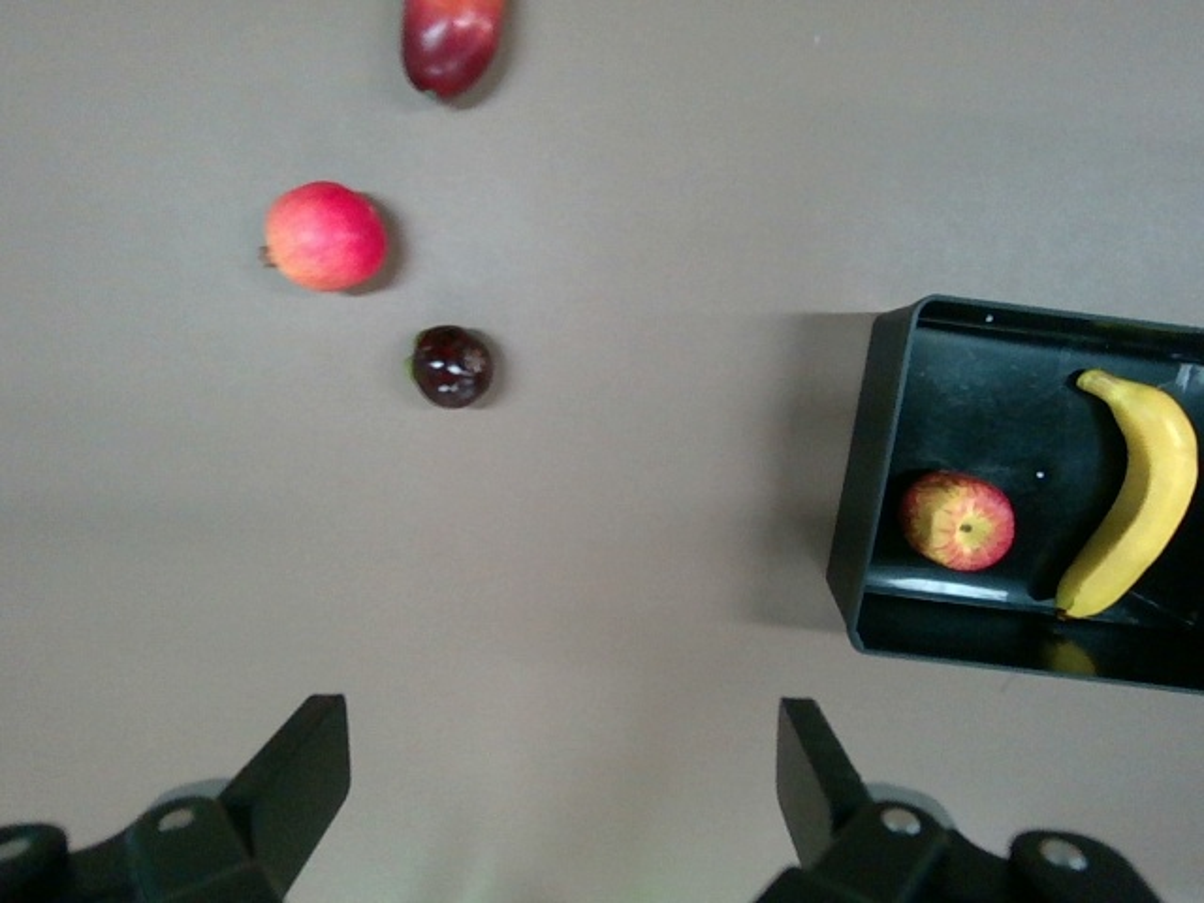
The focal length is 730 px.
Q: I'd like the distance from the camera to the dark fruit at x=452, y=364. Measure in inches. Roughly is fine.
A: 20 inches.
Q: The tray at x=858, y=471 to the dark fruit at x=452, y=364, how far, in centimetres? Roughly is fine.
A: 31 centimetres.
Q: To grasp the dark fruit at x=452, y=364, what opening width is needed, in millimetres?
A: 57 millimetres.
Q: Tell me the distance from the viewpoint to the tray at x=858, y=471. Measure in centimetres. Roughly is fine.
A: 54 centimetres.
